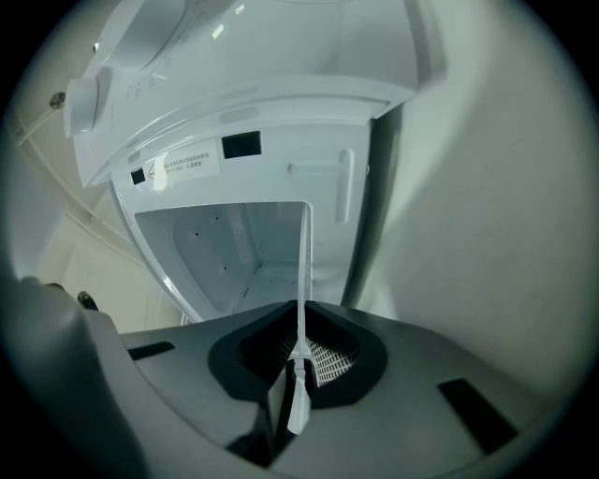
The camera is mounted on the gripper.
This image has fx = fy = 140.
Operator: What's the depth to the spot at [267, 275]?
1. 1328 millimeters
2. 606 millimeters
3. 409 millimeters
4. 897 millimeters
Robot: 3.
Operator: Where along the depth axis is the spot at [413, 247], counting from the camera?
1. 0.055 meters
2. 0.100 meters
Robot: 1.
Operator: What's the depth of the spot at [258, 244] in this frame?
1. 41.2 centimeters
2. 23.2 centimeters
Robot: 1.
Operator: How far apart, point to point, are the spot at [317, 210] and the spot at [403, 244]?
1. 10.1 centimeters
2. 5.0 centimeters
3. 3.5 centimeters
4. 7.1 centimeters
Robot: 2.
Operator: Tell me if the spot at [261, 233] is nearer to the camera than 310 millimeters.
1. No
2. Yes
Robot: 1.
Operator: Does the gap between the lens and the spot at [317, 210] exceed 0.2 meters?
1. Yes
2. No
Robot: 2.
